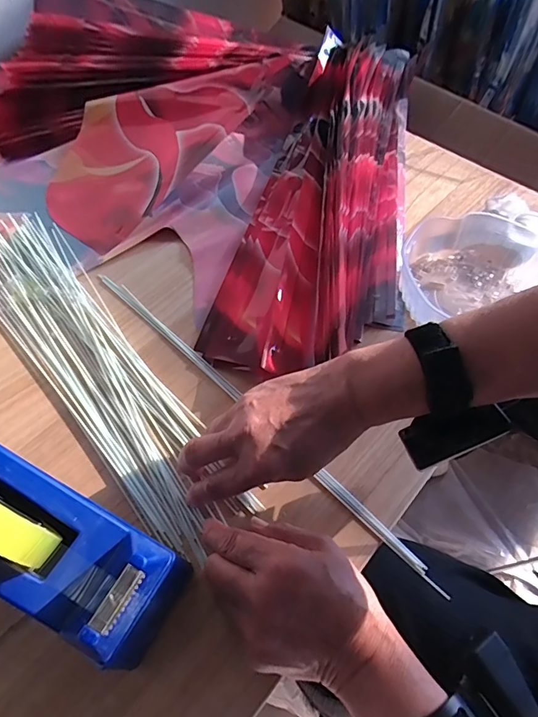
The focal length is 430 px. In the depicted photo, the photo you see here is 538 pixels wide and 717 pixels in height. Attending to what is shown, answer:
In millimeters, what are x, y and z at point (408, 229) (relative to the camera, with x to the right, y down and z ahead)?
(163, -149, 516)

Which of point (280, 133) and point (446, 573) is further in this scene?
point (280, 133)

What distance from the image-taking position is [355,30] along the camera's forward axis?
83.8cm

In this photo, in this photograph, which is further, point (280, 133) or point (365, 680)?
point (280, 133)

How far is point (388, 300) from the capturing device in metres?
0.439

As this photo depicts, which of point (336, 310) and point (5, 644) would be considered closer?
point (5, 644)

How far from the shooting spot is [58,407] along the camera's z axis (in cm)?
37.0

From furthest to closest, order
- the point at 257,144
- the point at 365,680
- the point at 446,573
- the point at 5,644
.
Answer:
the point at 257,144 > the point at 446,573 > the point at 5,644 > the point at 365,680

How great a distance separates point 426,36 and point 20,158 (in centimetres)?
77.2

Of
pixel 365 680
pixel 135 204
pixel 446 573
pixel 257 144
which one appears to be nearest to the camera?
pixel 365 680

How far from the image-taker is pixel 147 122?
0.561 meters

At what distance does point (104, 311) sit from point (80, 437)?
0.431ft

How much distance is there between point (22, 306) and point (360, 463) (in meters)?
0.352

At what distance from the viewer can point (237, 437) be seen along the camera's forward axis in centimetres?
28.1

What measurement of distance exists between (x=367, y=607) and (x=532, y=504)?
2.557ft

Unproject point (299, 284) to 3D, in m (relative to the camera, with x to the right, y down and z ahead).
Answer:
(0.031, -0.074, 0.446)

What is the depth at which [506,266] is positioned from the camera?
0.482m

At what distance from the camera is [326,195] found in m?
0.494

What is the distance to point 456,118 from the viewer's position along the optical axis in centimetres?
72.9

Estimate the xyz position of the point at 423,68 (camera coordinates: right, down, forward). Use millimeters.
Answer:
(296, -553, 871)

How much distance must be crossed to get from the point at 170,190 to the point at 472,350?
39.4 centimetres

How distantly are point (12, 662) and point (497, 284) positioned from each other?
53.1 centimetres

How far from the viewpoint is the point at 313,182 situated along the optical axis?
0.517 meters
